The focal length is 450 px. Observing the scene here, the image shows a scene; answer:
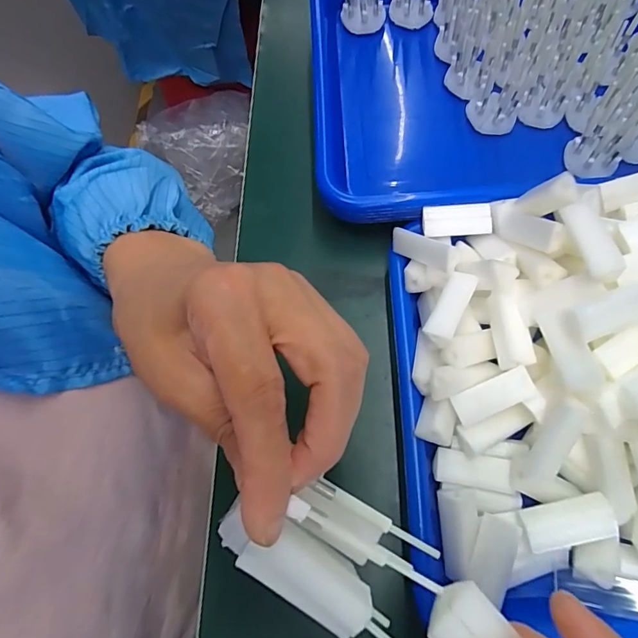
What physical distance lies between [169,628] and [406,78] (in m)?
0.435

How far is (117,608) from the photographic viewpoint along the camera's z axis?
9.88 inches

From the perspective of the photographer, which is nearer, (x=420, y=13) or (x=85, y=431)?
(x=85, y=431)

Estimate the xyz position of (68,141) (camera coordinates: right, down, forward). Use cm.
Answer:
(-14.4, -10.6, 27.3)

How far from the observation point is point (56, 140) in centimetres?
26.8

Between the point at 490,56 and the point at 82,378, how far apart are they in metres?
0.341

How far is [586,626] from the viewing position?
0.150 metres

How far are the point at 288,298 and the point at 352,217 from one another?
0.512 ft

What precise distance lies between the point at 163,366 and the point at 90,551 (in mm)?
109

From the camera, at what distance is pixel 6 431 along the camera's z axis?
204 mm

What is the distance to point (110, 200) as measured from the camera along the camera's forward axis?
248 millimetres

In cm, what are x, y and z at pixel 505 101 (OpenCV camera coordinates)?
(14.4, -16.7, 31.2)

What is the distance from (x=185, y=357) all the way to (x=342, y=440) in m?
0.069

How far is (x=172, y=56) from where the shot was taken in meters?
1.014

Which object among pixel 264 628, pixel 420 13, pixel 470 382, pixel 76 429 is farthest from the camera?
pixel 420 13

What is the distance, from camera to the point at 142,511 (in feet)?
0.890

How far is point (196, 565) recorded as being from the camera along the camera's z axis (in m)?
0.340

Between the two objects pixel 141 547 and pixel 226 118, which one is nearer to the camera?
pixel 141 547

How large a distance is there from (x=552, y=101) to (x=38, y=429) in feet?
1.249

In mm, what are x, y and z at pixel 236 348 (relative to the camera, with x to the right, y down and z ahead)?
(-25, 8, 153)

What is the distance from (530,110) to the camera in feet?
1.056

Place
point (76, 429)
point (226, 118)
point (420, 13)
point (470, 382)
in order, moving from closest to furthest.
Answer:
point (76, 429)
point (470, 382)
point (420, 13)
point (226, 118)

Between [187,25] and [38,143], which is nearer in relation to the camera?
[38,143]
